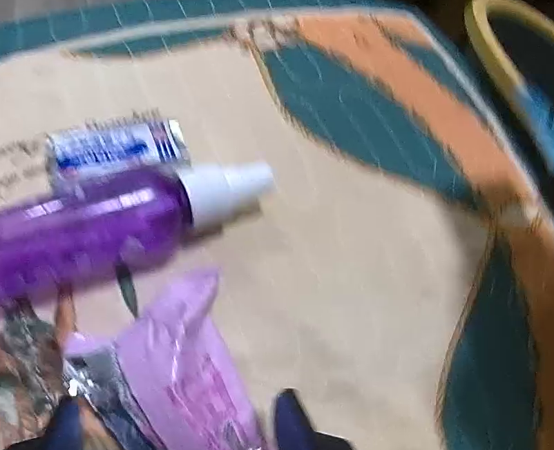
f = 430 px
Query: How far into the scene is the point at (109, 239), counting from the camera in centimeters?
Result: 13.2 cm
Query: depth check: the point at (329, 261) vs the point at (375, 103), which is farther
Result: the point at (375, 103)
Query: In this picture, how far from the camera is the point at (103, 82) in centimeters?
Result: 19.1 cm
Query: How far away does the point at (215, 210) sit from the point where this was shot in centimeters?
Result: 15.3 cm
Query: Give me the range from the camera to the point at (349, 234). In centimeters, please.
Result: 18.4 cm
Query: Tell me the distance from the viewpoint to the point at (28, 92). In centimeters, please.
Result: 17.7 cm
